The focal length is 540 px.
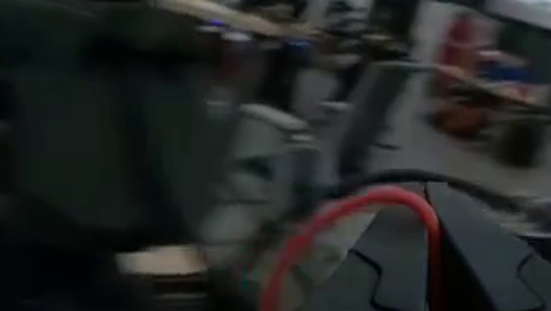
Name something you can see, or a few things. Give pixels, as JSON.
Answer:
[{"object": "cord", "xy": [401, 196]}]

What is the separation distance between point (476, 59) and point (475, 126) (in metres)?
0.624

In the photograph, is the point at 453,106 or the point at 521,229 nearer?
the point at 521,229

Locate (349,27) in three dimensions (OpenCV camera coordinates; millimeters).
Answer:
(644, -1100, 4575)

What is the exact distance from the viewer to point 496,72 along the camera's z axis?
468.5 cm

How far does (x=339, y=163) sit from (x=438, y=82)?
319.8 cm

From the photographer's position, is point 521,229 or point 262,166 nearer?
point 521,229

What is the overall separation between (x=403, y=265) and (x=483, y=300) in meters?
0.011

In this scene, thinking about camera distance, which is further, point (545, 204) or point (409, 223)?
point (545, 204)

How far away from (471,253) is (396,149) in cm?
486.4

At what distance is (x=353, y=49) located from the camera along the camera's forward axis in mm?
4432

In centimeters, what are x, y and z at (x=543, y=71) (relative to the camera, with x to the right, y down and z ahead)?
(237.9, -74.2, 446.6)

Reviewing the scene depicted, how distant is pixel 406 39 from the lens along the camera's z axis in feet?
15.811

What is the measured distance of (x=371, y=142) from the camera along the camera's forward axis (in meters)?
2.158

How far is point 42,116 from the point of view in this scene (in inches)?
8.68

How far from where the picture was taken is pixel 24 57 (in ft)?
0.748

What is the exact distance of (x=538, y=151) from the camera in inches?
181.45

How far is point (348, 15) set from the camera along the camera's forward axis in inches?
189.04
